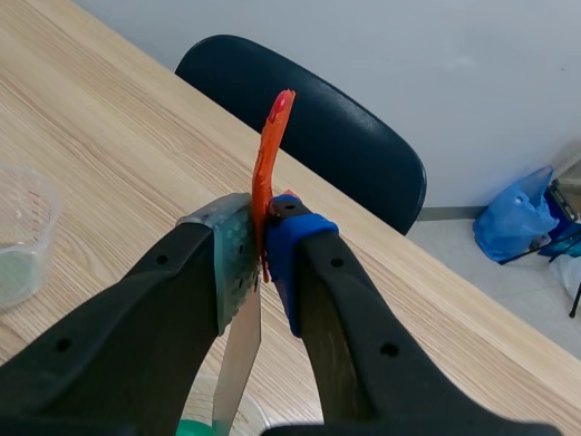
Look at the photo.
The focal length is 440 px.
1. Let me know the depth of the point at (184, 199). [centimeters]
49.7
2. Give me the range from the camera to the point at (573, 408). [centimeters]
47.2
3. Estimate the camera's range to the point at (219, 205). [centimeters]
11.6
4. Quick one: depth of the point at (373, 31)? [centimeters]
104.1
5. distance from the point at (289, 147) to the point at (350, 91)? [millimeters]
594
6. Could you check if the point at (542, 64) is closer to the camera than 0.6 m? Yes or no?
No
